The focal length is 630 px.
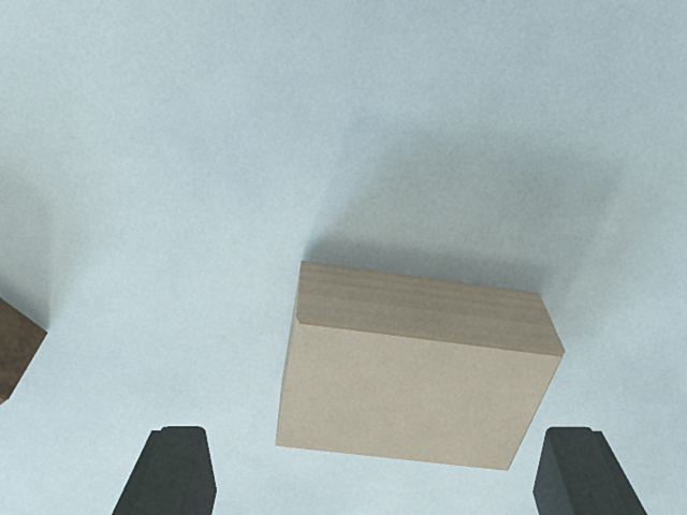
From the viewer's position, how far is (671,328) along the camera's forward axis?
197mm

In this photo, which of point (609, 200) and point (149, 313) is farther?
point (149, 313)

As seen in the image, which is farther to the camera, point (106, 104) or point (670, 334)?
point (670, 334)

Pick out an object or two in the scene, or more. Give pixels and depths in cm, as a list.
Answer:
- block (413, 367): 16.7 cm

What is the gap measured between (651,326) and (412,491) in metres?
0.107

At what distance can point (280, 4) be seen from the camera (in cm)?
14.4

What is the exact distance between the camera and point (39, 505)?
24.3cm

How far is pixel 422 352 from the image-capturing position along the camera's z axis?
0.164 meters

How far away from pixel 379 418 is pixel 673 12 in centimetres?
12.6

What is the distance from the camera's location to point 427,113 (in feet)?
0.518

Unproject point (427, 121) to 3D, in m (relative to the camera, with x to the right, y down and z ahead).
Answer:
(0.021, -0.034, 0.159)

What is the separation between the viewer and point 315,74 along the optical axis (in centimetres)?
15.2

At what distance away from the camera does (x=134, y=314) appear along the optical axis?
0.192m

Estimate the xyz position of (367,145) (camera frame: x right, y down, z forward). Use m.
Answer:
(0.006, -0.029, 0.163)

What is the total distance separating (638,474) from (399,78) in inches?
7.01

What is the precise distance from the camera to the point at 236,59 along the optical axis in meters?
0.150

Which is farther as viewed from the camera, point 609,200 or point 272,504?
point 272,504

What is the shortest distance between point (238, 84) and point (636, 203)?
111 millimetres
